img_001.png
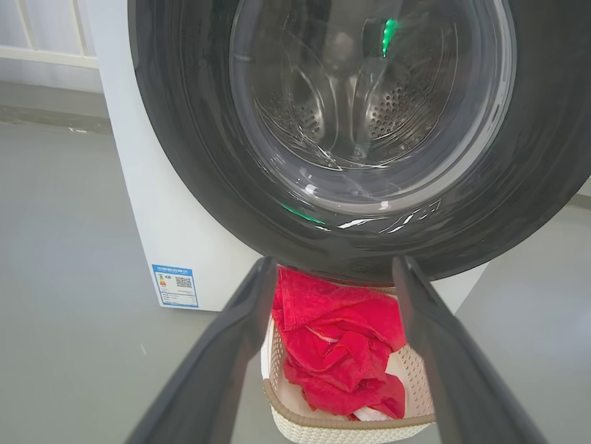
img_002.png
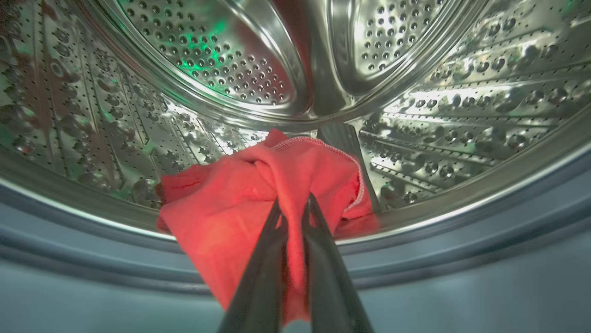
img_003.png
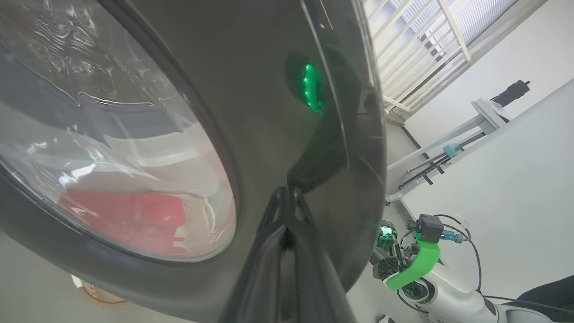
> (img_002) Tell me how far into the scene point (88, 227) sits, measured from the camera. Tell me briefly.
Roughly 10.1 cm from the viewpoint.
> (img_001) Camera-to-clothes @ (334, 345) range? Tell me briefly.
Maybe 47.8 cm.
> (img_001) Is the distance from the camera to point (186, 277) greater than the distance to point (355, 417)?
Yes
